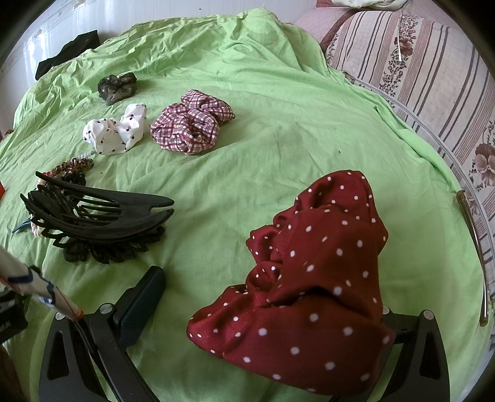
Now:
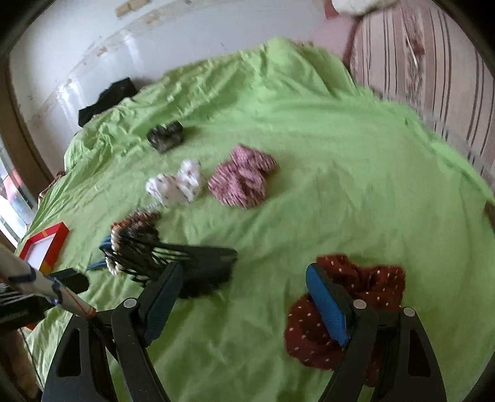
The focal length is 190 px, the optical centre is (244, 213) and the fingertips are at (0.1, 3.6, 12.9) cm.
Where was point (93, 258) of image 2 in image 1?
[20, 218]
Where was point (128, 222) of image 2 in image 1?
[56, 170]
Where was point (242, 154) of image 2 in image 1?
[194, 97]
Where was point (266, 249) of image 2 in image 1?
[211, 201]
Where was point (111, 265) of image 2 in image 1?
[34, 224]
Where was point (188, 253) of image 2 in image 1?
[112, 201]
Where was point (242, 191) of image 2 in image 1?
[188, 132]
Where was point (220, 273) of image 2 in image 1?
[150, 231]
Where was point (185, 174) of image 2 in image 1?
[127, 118]
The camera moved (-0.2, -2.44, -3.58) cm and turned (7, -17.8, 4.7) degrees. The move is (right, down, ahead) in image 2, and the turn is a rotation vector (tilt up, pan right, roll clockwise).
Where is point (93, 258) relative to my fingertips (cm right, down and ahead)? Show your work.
Match in image 1: (20, 218)
Lens distortion: too large to triangulate
Estimated depth ≈ 21.6 cm
Right of the camera ≈ -23.1 cm
Down from the camera ≈ 7.0 cm
From the fingertips = (right, down, depth) − fingertips = (-23.1, 7.0, 21.6) − (0.1, 3.6, 12.9) = (-23.2, 3.4, 8.7) cm
If I closed now, would that point be between the fingertips? no
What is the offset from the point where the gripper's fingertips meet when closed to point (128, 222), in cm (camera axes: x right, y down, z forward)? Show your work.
Match in image 1: (56, 170)
Lens distortion: too large to triangulate
Estimated depth ≈ 23.0 cm
Right of the camera ≈ -16.3 cm
Down from the camera ≈ 1.3 cm
From the fingertips = (right, down, depth) − fingertips = (-16.3, 1.3, 23.0) − (0.1, 3.6, 12.9) = (-16.4, -2.3, 10.1) cm
If I closed now, would that point be between the fingertips? no
